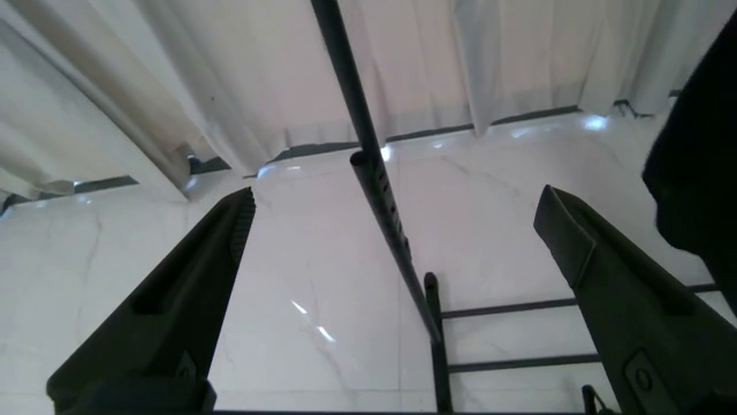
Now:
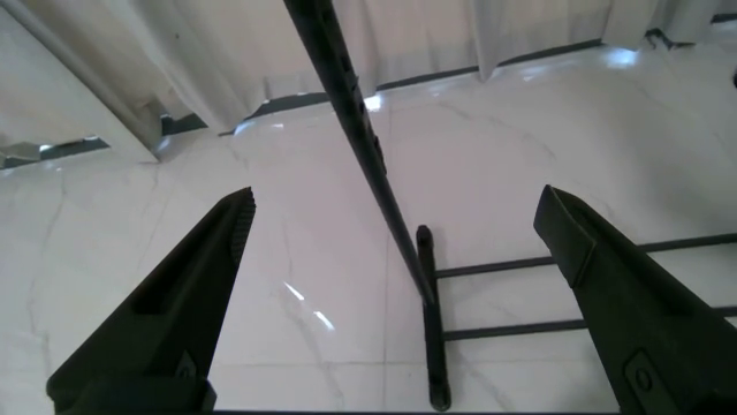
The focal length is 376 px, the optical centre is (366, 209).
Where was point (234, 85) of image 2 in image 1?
[258, 135]
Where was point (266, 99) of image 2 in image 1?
[287, 147]
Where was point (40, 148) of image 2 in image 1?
[74, 183]
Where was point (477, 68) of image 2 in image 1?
[472, 125]
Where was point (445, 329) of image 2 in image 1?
[449, 362]
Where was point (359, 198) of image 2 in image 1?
[373, 243]
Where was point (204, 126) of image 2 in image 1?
[228, 167]
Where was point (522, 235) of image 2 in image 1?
[515, 282]
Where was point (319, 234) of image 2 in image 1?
[339, 275]
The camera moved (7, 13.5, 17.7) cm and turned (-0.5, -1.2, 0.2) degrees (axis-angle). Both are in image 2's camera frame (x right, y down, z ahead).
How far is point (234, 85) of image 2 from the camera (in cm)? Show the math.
Same point in image 1: (258, 135)
Lens distortion: small
Without the rotation = (258, 135) rotated by (0.5, 1.2, -0.2) degrees = (266, 132)
Shift in y = 132 - 85 = 47 px
Pixels from centre = 132 - 209 = -77 px
Depth = (focal length × move down - pixels from centre × move ahead) / shift = (376 × 13.5 - (-77) × 17.7) / 47 = (5076 - (-1362.9)) / 47 = 6438.9 / 47 = 137.0 cm
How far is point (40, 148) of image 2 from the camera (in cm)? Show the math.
Same point in image 1: (74, 183)
Lens distortion: small
Without the rotation = (74, 183) rotated by (0.5, 1.2, -0.2) degrees = (86, 181)
Shift in x = 86 - 40 = 46 px
Pixels from centre = 86 - 366 = -280 px
Depth = (focal length × move right - pixels from centre × move ahead) / shift = (376 × 7 - (-280) × 17.7) / 46 = (2632 - (-4956)) / 46 = 7588 / 46 = 165.0 cm
